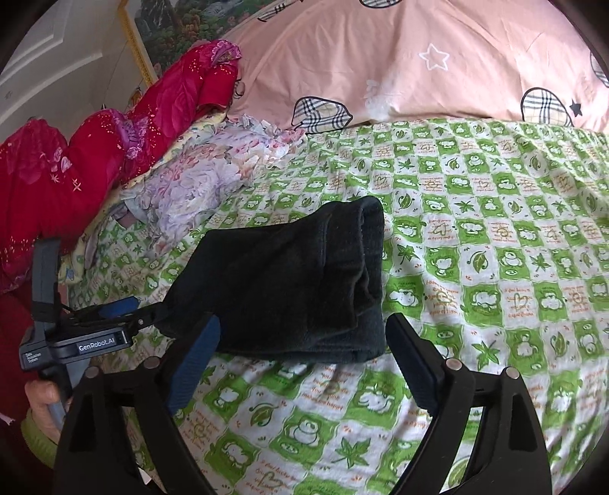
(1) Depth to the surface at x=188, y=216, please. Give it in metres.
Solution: approximately 0.444 metres
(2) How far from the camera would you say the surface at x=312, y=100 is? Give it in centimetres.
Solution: approximately 47.1 centimetres
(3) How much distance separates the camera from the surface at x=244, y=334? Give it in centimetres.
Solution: approximately 16.7 centimetres
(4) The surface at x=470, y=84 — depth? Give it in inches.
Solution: approximately 10.7 inches
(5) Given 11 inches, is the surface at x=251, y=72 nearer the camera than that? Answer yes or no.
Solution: no
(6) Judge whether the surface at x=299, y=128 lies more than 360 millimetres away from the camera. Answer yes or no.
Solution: yes
